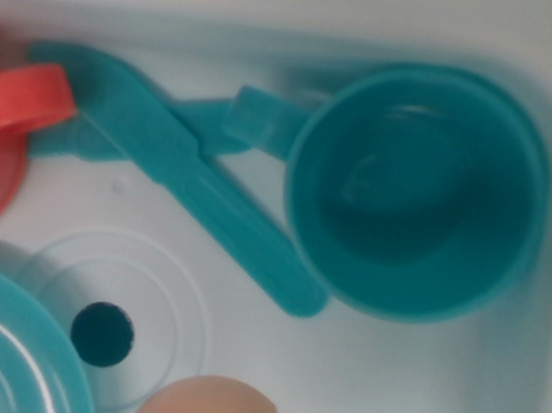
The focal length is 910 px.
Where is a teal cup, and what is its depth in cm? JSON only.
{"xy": [415, 182], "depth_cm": 24.6}
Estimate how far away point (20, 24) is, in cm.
23.7
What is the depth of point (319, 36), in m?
0.198
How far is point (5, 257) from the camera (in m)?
0.256
